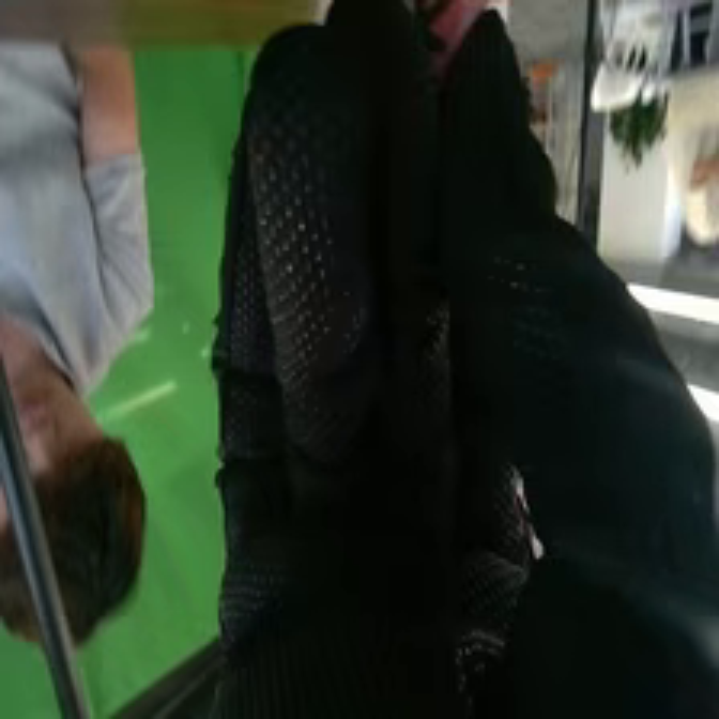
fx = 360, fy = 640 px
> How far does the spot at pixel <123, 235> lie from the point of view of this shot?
The camera is 72 cm from the spot at pixel <123, 235>.
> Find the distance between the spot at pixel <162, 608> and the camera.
The spot at pixel <162, 608> sits about 127 cm away.
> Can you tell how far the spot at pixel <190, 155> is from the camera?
Depth: 117 cm.
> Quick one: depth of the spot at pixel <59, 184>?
Roughly 64 cm from the viewpoint.
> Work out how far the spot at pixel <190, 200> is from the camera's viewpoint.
About 118 cm from the camera.
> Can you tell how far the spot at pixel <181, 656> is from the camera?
I'd say 134 cm.
